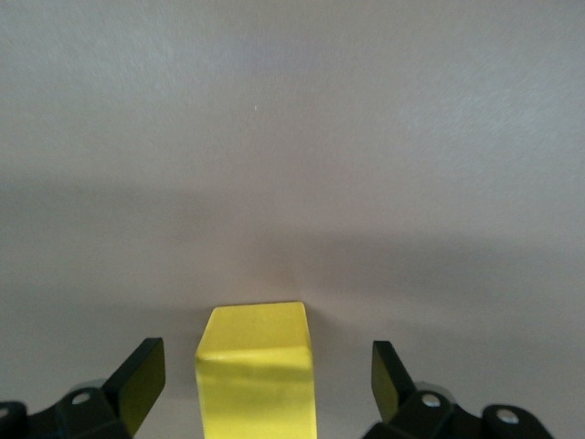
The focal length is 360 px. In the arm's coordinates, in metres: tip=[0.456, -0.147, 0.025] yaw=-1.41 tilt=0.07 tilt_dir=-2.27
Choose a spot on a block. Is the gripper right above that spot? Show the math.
Block: pixel (257, 369)
Going straight down, the gripper lands at: (271, 349)
Offset right in the picture ~ -0.005 m
Offset up in the picture ~ 0.000 m
Picture right, in the arm's axes = (cos(yaw), sin(yaw)) = (cos(-1.41), sin(-1.41)) = (0.160, -0.987)
Picture up, in the arm's axes = (-sin(yaw), cos(yaw)) = (0.987, 0.160)
Move = offset right * picture right + offset up * picture up = -0.005 * (0.160, -0.987) + 0.000 * (0.987, 0.160) = (-0.001, 0.005) m
New position = tip + move = (0.456, -0.147) + (-0.001, 0.005) = (0.455, -0.142) m
Length of the move = sqrt((-0.001)**2 + 0.005**2) = 0.005 m
Lined up (within 0.02 m)? 0.005 < 0.02, so yes
